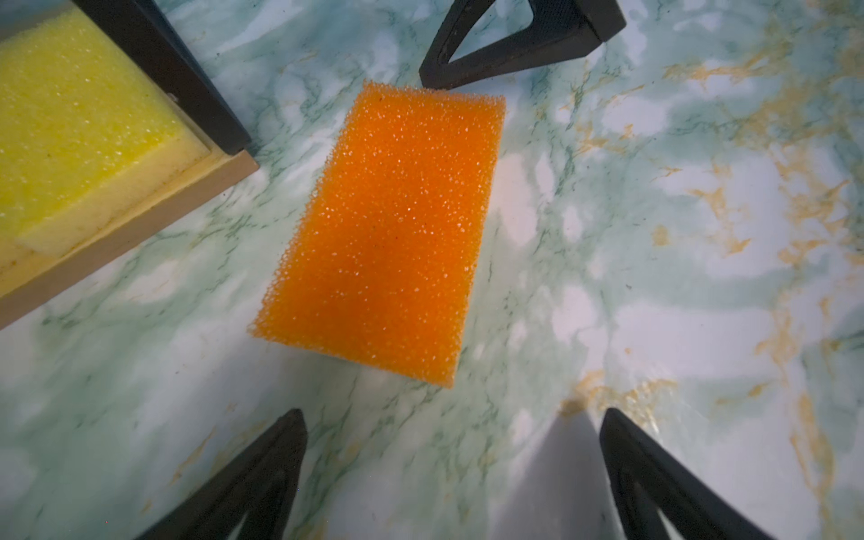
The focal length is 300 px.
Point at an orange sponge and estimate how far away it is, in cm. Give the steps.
Pixel: (370, 289)
Edge pixels: (311, 199), (479, 243)
Size in the image = sqrt((479 - 311)^2 + (243 - 199)^2) = 174 px
True size ≈ 7.2 cm
Depth = focal length * true size / size in the image = 300 * 7.2 / 174 = 12.4 cm
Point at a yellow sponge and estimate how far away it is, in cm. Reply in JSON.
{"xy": [97, 141], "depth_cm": 11.8}
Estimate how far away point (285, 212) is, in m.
0.141
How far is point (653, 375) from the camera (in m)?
0.107
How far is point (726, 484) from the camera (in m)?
0.094
